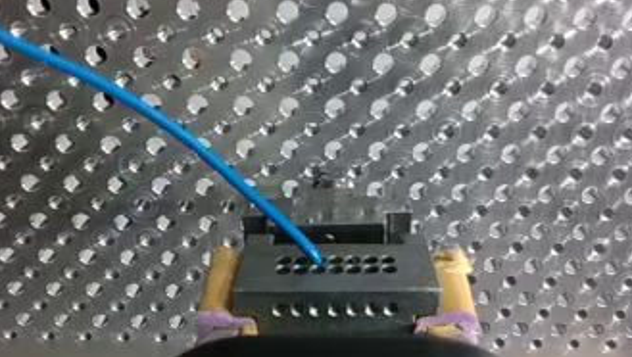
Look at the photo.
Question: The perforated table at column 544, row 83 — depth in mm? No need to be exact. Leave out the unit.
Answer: 253

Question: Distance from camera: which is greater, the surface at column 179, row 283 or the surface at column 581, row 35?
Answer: surface at column 179, row 283

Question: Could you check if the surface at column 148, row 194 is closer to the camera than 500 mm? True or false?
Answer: true

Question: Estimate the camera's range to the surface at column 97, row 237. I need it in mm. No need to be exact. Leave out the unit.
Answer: 289

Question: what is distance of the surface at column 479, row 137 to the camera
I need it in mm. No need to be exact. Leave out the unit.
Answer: 264

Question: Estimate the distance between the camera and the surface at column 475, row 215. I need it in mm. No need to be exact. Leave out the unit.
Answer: 281

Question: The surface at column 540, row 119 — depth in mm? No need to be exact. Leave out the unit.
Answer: 259

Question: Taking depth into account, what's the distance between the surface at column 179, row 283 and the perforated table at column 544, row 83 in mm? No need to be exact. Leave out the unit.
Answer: 201

